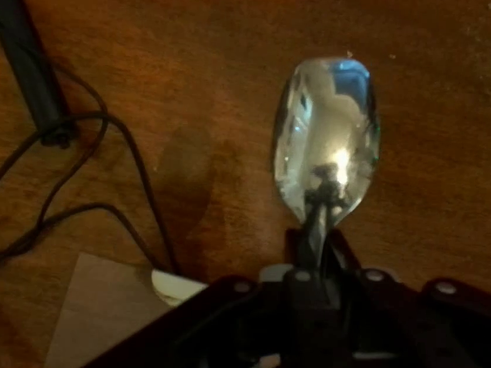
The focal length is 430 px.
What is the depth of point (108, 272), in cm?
27.8
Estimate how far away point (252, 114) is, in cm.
28.8
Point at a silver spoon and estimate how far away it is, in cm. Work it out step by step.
Position in the image: (328, 129)
Endpoints: (324, 243), (328, 59)
Size in pixels = √((328 − 324)² + (243 − 59)²) = 184 px
Physical size ≈ 6.7 cm
Depth = focal length × physical size / size in pixels = 430 × 6.7 / 184 = 15.7 cm
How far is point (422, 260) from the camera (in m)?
0.31
